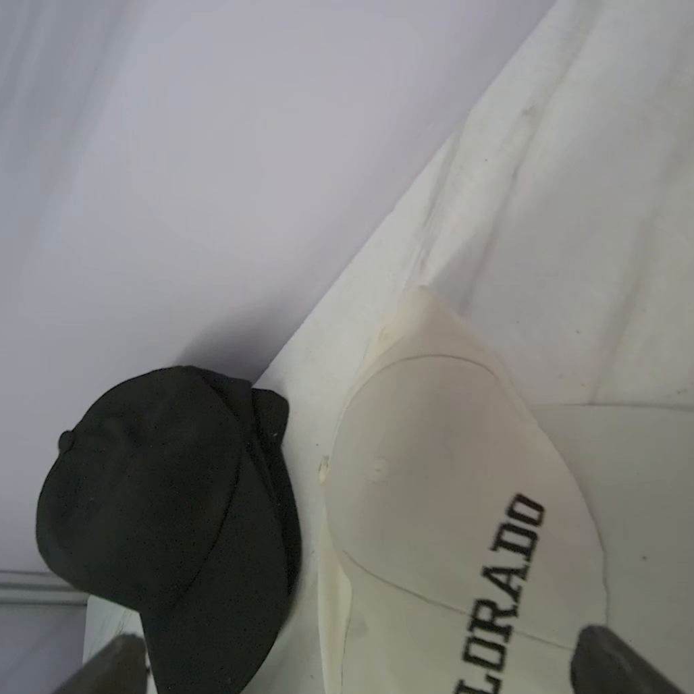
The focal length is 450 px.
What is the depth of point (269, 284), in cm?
40.5
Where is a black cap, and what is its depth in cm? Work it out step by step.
Pixel: (168, 530)
Edges: (103, 395), (277, 634)
Apparent span = √((277 − 103)² + (634 − 395)²) = 296 px
True span ≈ 19.7 cm
Distance = focal length × true span ÷ apparent span = 450 × 19.7 ÷ 296 = 29.9 cm
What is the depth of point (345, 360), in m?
0.344
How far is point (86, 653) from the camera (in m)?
0.569
